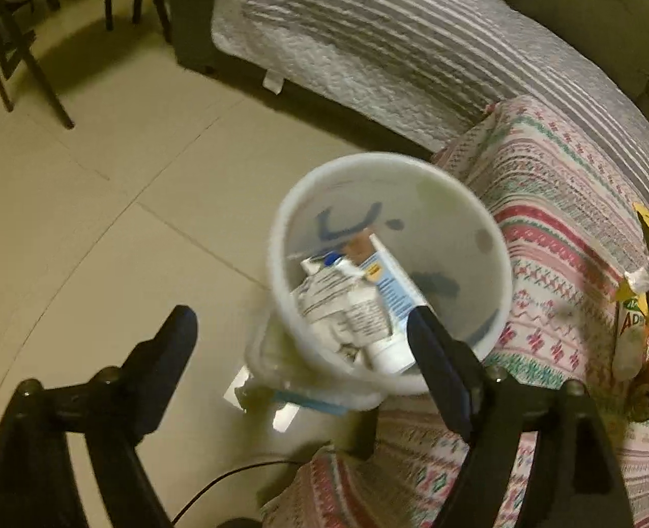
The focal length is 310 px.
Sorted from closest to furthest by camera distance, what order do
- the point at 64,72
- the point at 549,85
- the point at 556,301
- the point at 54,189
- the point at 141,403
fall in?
the point at 141,403 → the point at 556,301 → the point at 549,85 → the point at 54,189 → the point at 64,72

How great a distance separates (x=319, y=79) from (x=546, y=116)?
403 mm

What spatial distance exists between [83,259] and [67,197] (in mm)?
159

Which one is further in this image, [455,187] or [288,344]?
[288,344]

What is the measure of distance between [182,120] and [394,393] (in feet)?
2.235

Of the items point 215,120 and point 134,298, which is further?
point 215,120

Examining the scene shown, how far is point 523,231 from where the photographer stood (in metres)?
0.238

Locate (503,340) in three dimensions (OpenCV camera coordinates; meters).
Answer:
(0.130, 0.059, 0.196)

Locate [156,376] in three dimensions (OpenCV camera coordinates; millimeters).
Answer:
(-47, 34, 77)

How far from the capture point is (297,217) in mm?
233

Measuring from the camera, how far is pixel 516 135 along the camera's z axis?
306 millimetres

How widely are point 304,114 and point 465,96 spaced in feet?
1.255

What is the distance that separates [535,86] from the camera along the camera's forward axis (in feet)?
1.120

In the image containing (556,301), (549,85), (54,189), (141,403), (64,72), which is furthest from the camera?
(64,72)

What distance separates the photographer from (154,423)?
73 mm

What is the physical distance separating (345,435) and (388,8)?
2.165 ft

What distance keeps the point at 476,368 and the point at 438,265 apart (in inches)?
9.54

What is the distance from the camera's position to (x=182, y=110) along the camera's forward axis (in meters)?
0.609

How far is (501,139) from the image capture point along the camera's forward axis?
1.079 feet

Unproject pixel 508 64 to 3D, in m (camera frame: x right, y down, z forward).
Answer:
(0.290, -0.288, 0.342)

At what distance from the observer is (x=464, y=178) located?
41.7 centimetres

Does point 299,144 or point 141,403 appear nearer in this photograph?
point 141,403

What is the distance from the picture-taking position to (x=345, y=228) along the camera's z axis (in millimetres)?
325
